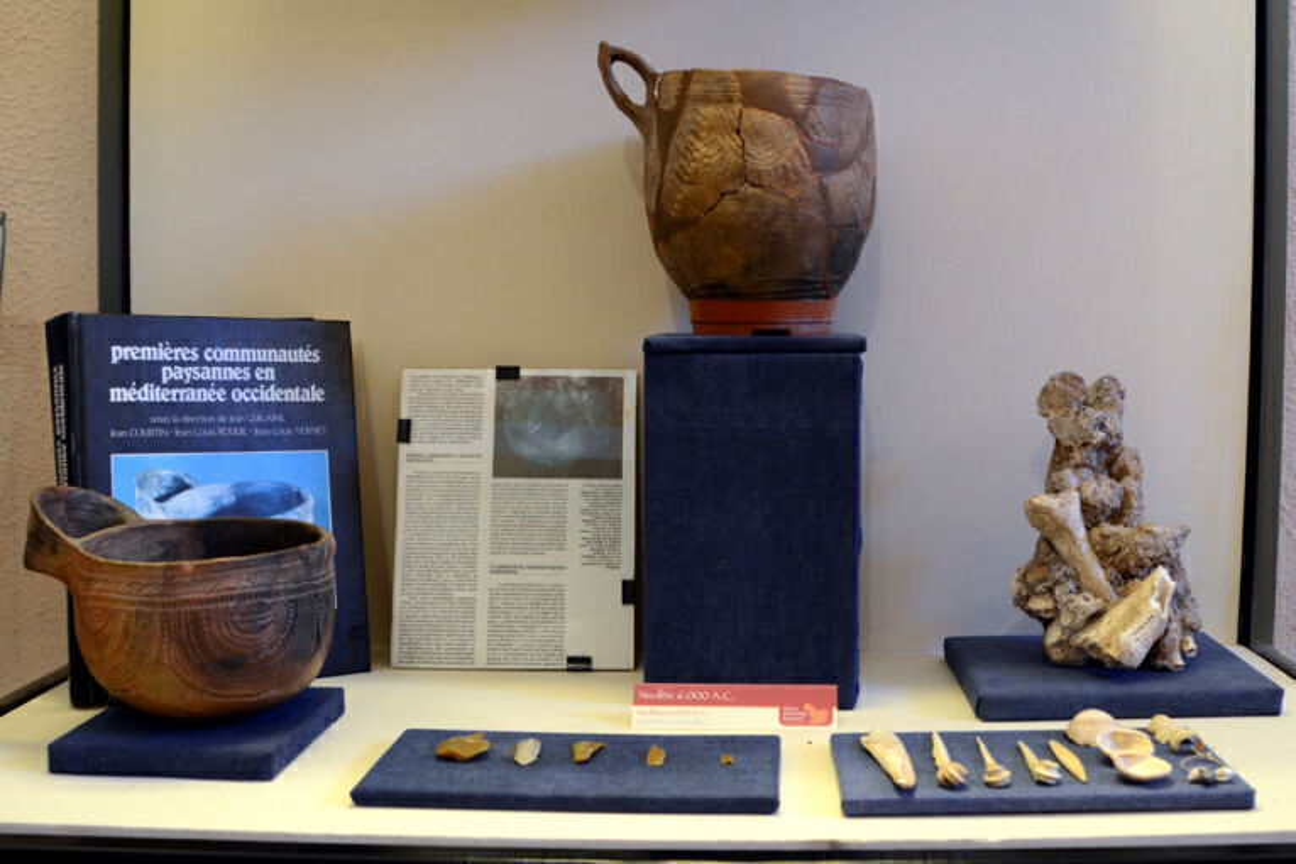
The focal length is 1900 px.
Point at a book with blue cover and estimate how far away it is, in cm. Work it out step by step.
Position in the image: (215, 435)
Endpoints: (46, 323), (361, 540)
Apparent size = √((361 − 46)² + (540 − 323)²) = 383 px
Real size ≈ 31.4 cm
Depth = focal length × real size ÷ apparent size = 1900 × 31.4 ÷ 383 = 155.8 cm
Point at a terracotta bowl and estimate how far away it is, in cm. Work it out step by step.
Position in the image: (190, 602)
Endpoints: (27, 548), (325, 646)
Apparent size = √((325 − 27)² + (646 − 548)²) = 314 px
Real size ≈ 22.3 cm
Depth = focal length × real size ÷ apparent size = 1900 × 22.3 ÷ 314 = 134.9 cm
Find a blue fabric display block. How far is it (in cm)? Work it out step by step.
Position in the image: (584, 780)
Endpoints: (361, 780), (777, 773)
Apparent size = √((777 − 361)² + (780 − 773)²) = 416 px
Real size ≈ 28.8 cm
Depth = focal length × real size ÷ apparent size = 1900 × 28.8 ÷ 416 = 131.5 cm
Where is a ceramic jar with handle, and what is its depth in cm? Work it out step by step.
Position in the image: (752, 188)
Endpoints: (606, 43), (826, 330)
Apparent size = √((826 − 606)² + (330 − 43)²) = 362 px
Real size ≈ 27.6 cm
Depth = focal length × real size ÷ apparent size = 1900 × 27.6 ÷ 362 = 144.9 cm
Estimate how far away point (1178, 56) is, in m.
1.610
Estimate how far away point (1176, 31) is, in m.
1.607
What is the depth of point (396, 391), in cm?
166.9
